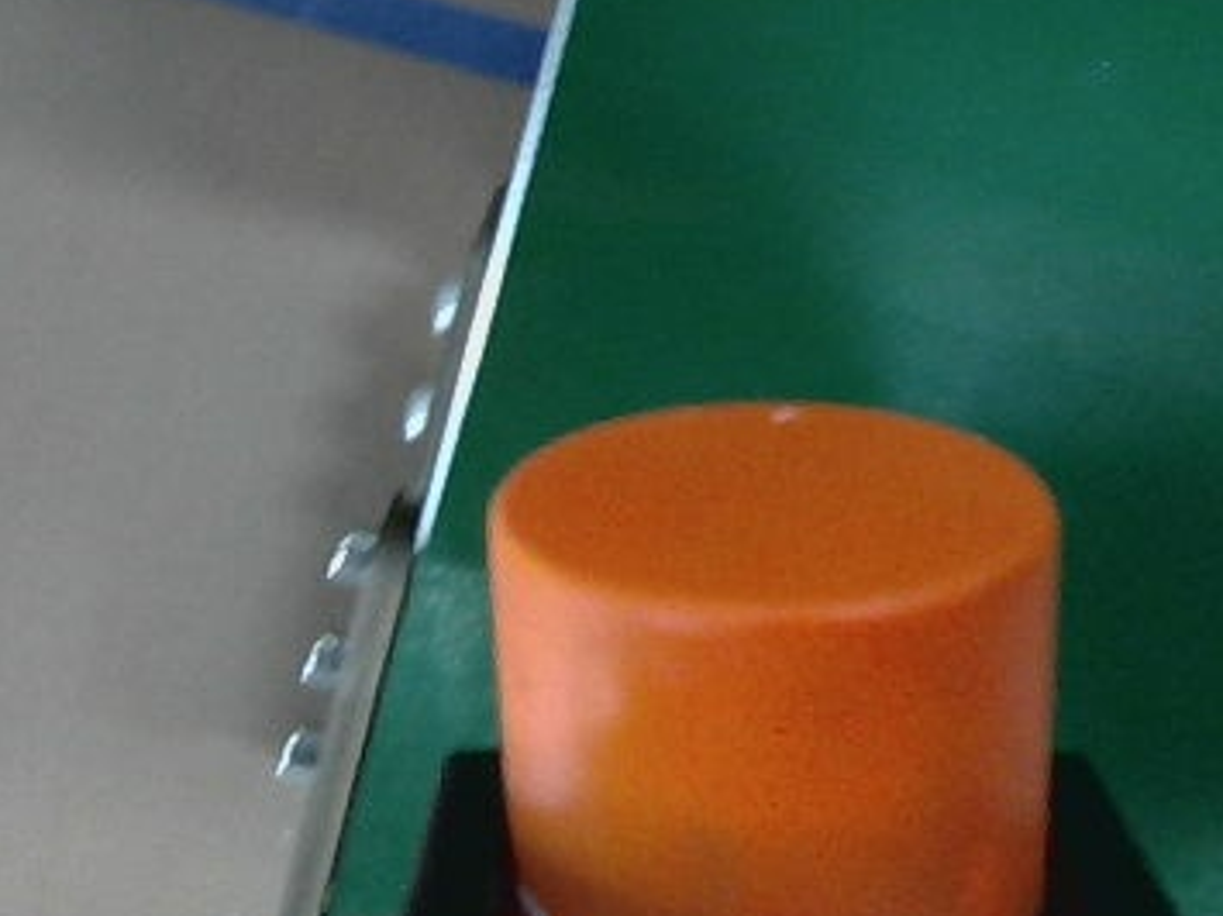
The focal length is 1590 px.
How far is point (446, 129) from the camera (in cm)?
26.6
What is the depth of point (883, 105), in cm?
19.5
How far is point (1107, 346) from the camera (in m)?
0.20
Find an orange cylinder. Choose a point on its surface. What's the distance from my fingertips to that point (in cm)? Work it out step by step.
Where the fingertips would meet: pixel (780, 830), depth ~ 16.0 cm
Orange cylinder: pixel (773, 614), depth ~ 11.7 cm
Ahead = object depth - fingertip depth = 11.7 - 16.0 = -4.3 cm
Right of the fingertips ~ -0.4 cm
Down from the fingertips ~ -3.2 cm
Total distance = sqrt(ahead**2 + right**2 + down**2) = sqrt((-4.3)**2 + (-0.4)**2 + (-3.2)**2) = 5.4 cm
